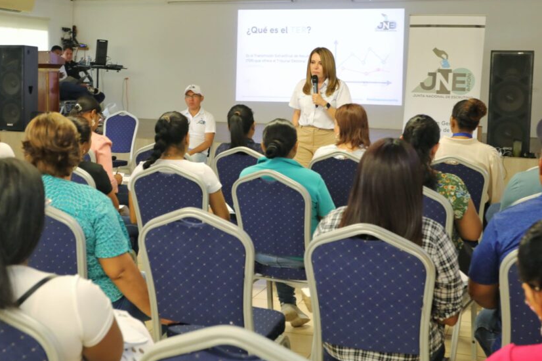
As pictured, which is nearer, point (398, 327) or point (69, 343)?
point (69, 343)

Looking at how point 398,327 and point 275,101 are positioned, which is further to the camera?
point 275,101

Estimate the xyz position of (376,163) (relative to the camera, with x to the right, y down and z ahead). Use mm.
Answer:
(328, -53, 2332)

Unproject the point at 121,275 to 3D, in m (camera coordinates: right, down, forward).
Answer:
(-0.50, 0.32, 2.50)

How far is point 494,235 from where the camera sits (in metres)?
2.29

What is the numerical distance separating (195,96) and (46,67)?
460 cm

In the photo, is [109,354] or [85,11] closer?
[109,354]

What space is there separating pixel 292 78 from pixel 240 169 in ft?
28.7

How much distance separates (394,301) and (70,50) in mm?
12210

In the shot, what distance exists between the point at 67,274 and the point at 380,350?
111 centimetres

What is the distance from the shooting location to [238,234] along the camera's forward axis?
2.44 meters

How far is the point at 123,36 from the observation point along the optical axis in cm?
1450

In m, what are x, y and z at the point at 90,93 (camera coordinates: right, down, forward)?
(-3.12, -1.50, 12.67)

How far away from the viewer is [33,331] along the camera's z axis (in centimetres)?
145

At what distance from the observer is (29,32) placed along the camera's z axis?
13.3 meters

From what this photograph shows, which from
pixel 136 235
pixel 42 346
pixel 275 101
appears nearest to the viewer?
pixel 42 346

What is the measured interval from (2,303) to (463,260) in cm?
259

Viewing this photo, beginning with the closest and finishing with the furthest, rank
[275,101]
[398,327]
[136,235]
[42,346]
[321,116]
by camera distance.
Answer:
1. [42,346]
2. [398,327]
3. [136,235]
4. [321,116]
5. [275,101]

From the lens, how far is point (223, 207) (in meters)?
3.83

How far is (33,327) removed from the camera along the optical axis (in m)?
1.45

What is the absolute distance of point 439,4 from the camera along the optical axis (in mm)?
12404

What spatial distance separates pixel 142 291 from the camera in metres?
2.57

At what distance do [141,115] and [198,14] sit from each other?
230 cm
